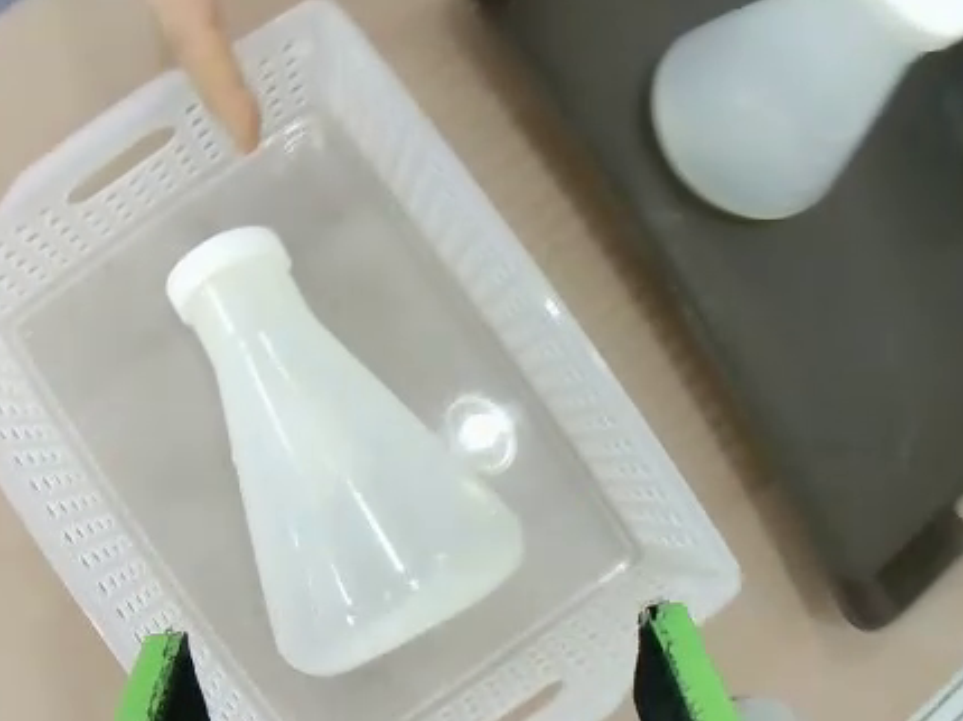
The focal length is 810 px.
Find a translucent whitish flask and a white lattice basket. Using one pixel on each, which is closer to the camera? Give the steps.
Translucent whitish flask: pixel (379, 538), depth ≈ 28.2 cm
White lattice basket: pixel (41, 325), depth ≈ 35.3 cm
Depths: 28.2 < 35.3
Answer: translucent whitish flask
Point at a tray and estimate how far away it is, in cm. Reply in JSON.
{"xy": [887, 330], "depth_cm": 37.7}
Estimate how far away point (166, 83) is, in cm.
28.2
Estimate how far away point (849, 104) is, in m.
0.261
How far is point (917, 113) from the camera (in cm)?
38.5
